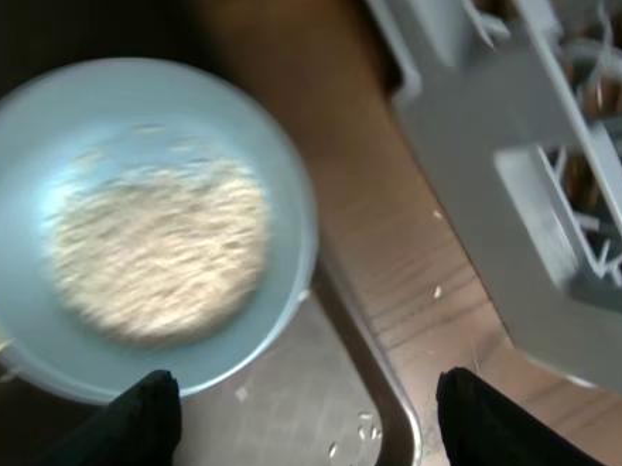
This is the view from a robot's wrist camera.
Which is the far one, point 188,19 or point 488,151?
point 188,19
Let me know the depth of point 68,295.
about 18.6 centimeters
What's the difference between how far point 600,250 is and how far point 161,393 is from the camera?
about 8.2 centimeters
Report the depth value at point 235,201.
about 19.6 centimeters
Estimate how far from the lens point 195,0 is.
about 19.7 centimeters
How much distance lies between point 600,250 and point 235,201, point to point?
about 14.3 centimeters
